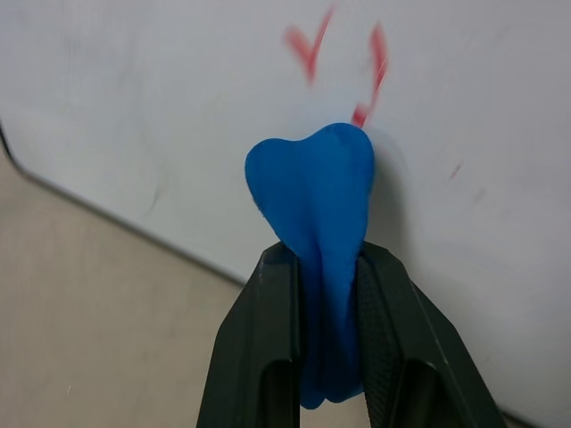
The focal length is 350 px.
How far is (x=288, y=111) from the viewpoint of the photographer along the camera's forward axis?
107 mm

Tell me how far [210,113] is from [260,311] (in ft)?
0.247

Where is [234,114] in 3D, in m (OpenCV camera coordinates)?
(-0.015, -0.032, 0.114)

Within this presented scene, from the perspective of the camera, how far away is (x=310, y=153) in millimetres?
94

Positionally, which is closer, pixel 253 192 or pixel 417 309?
pixel 417 309

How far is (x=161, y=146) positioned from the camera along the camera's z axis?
13.3 centimetres

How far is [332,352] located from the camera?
81mm

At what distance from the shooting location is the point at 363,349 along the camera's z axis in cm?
7.6

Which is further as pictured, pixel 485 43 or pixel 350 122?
pixel 350 122

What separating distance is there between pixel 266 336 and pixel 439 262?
69 mm

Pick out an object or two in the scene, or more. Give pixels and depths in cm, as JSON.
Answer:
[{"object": "eraser", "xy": [314, 201], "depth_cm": 9.1}, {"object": "drawings", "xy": [310, 62], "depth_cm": 9.7}]

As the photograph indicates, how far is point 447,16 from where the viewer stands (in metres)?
0.077

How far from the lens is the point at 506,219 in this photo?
0.093 metres

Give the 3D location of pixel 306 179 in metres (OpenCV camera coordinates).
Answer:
(0.007, -0.009, 0.093)

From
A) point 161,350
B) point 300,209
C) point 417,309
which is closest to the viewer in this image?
point 417,309

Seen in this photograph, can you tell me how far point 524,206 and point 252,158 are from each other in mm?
72

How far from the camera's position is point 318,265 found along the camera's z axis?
8.4cm

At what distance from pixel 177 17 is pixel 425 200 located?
0.296ft
